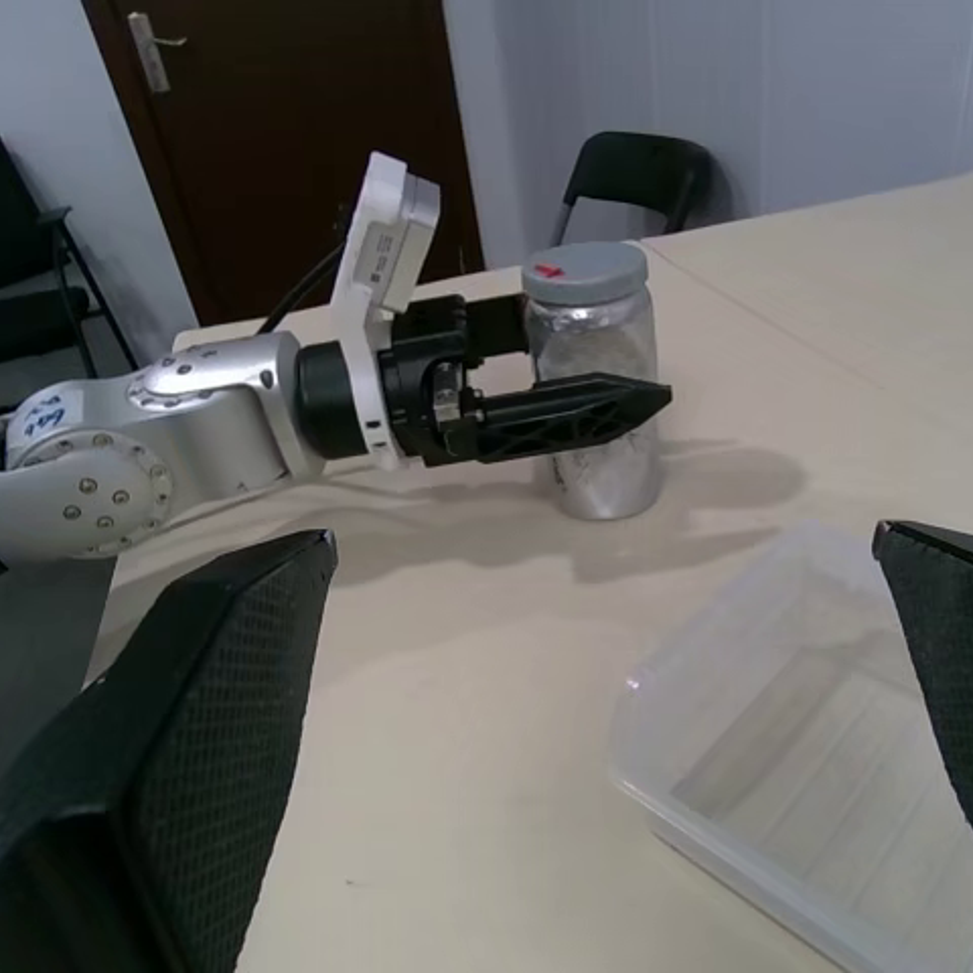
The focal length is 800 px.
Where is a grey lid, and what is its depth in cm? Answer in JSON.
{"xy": [570, 274], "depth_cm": 31.7}
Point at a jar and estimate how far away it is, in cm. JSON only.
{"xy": [588, 315], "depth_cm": 31.5}
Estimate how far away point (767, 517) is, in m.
0.370
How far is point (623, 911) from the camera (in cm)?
22.3
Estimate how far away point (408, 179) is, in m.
0.281
